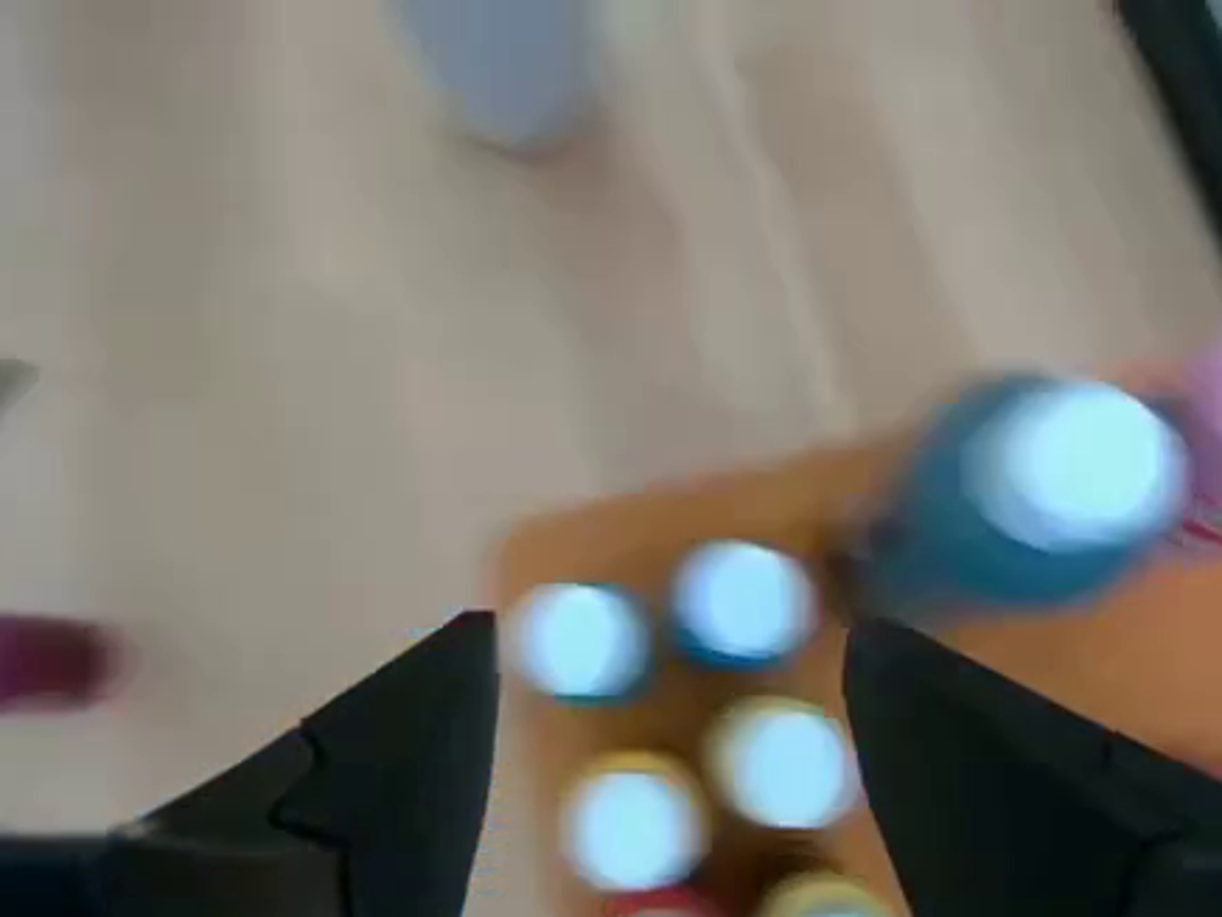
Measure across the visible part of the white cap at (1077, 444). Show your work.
Real span: about 2.9 cm
Edges: (1077, 382), (1077, 548)
Span in the image = 548 - 382 = 166 px
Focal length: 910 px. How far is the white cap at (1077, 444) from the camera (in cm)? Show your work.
Distance = focal length * real span / span in the image = 910 * 2.9 / 166 = 15.9 cm
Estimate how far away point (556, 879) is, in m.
0.31
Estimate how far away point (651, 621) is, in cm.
31.8
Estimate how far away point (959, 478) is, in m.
0.18
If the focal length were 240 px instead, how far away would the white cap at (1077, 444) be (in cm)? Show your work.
Distance = focal length * real span / span in the image = 240 * 2.9 / 166 = 4.2 cm
